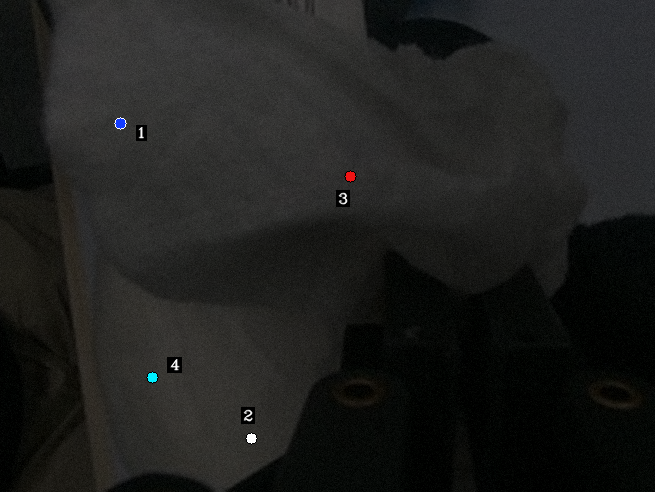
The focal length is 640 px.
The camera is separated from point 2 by 11.8 centimeters.
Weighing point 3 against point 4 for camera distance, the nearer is point 3.
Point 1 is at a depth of 8.4 centimeters.
